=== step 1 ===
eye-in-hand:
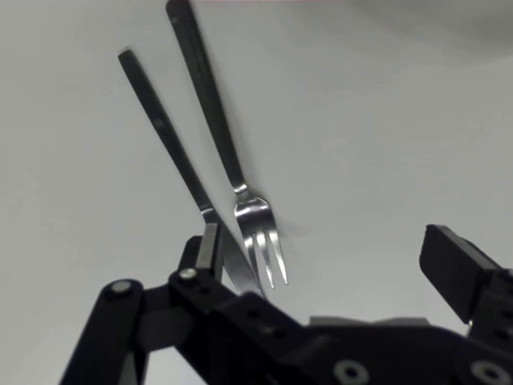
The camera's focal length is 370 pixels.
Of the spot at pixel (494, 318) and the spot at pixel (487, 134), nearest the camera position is the spot at pixel (494, 318).
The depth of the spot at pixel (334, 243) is 248 mm.
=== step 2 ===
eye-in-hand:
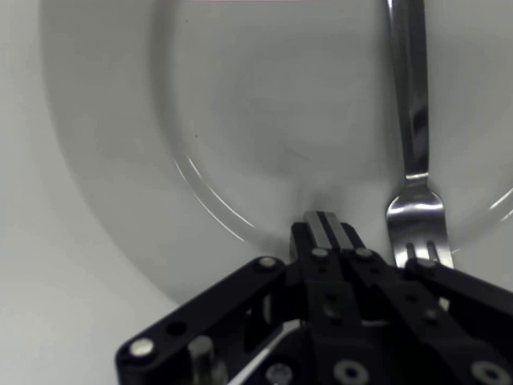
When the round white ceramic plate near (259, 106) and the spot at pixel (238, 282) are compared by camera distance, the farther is the round white ceramic plate near (259, 106).
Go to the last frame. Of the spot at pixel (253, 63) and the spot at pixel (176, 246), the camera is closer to the spot at pixel (253, 63).
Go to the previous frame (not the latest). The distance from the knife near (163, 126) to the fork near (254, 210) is 83 mm.
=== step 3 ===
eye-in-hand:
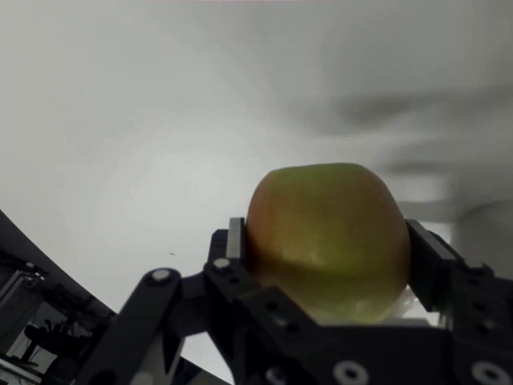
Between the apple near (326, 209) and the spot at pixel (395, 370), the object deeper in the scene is the apple near (326, 209).
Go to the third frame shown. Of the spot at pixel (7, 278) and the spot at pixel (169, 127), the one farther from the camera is the spot at pixel (7, 278).
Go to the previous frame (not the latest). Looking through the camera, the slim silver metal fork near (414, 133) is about 161 mm away.
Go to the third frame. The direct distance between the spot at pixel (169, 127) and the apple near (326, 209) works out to 128 mm.
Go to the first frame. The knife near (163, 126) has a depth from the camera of 241 mm.
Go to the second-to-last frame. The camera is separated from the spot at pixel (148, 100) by 169 mm.
